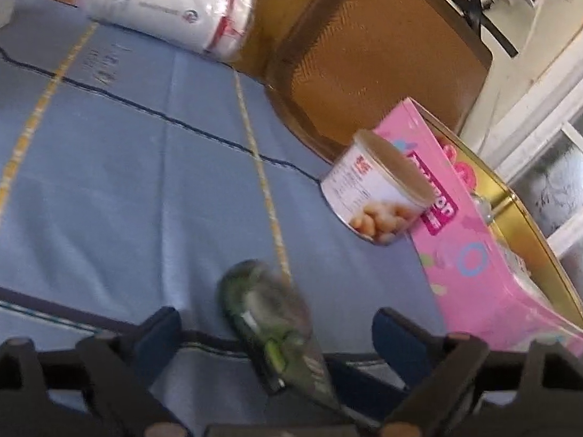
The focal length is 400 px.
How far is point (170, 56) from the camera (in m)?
0.32
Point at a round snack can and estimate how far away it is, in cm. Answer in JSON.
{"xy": [372, 187], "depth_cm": 27.7}
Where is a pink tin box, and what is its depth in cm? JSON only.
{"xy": [482, 300], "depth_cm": 26.6}
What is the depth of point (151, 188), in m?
0.20
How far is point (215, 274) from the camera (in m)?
0.18
